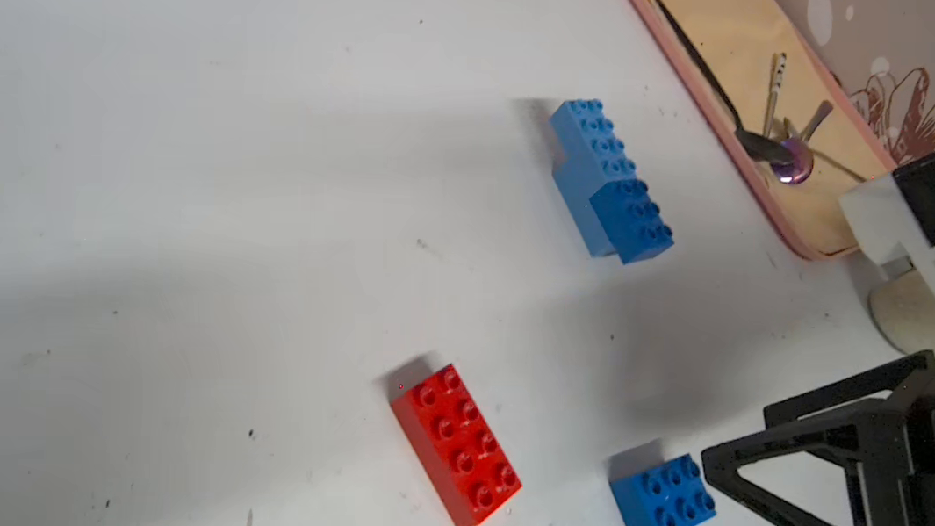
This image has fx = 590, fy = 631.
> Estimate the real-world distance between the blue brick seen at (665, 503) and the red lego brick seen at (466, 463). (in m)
I'd say 0.118 meters.
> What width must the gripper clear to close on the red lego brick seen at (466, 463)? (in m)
Roughly 0.035 meters.
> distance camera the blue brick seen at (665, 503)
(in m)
About 0.309 meters from the camera.
